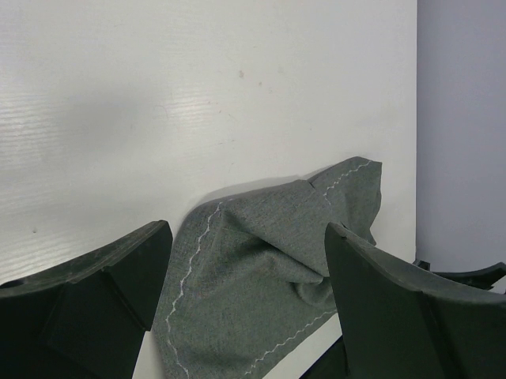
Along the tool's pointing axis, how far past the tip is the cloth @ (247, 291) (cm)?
6.3 centimetres
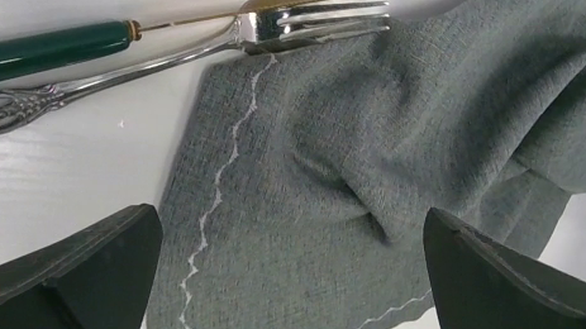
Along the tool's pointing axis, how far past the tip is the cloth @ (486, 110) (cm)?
14.3 centimetres
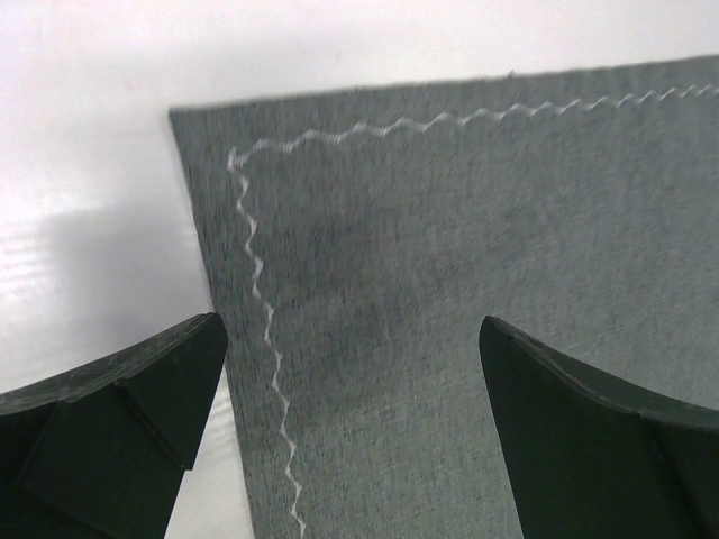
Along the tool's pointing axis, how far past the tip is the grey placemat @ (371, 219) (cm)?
6.1 centimetres
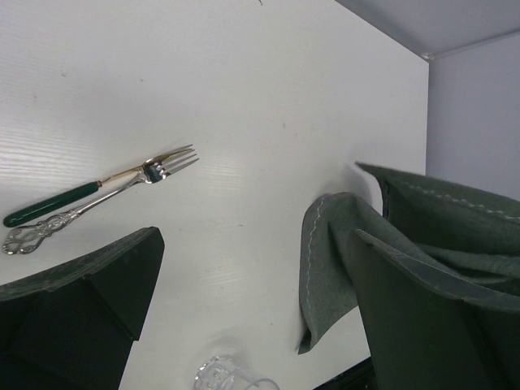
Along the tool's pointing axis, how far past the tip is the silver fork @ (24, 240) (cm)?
6.6 centimetres
